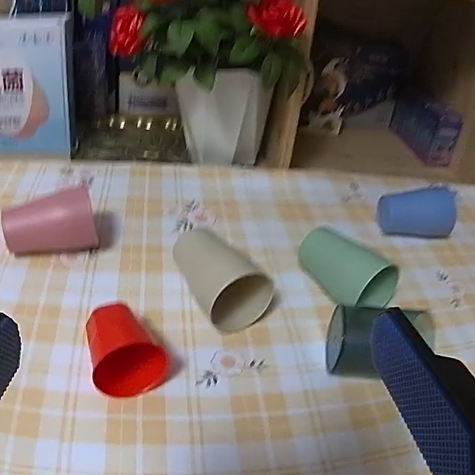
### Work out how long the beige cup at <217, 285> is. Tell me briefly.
around 11.9 centimetres

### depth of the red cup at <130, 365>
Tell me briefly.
Maybe 36.2 centimetres.

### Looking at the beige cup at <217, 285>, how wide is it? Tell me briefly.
6.0 centimetres

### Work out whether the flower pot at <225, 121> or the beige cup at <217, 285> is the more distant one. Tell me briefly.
Farther: the flower pot

